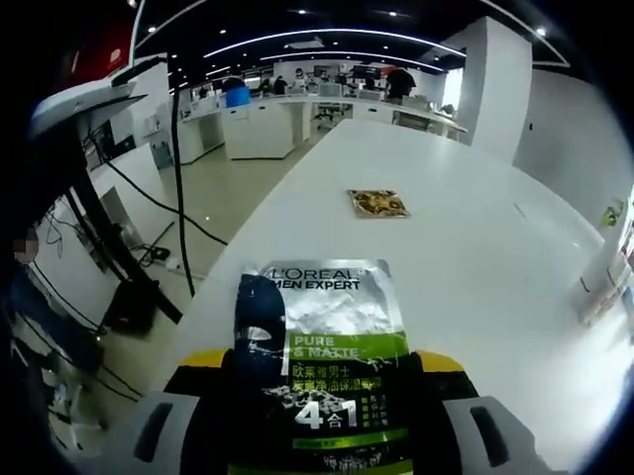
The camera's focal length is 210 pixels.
Comparing the spot at pixel (403, 348) with the small gold sachet located at (376, 203), the nearer to the camera is the spot at pixel (403, 348).
The camera sees the white table located at (475, 247) at a depth of 20 cm.
The camera depth at the spot at pixel (158, 275) is 107 cm.
The white table located at (475, 247) and the spot at pixel (320, 125) are 428 cm apart.
The range from the camera to the spot at pixel (381, 294) is 16 cm.
The camera depth at the spot at pixel (320, 125) is 356 cm.
Of the spot at pixel (207, 317) and the spot at pixel (242, 192), the lower depth value goes to the spot at pixel (207, 317).
Along the camera's viewing axis, the spot at pixel (482, 313) is 14 cm out.
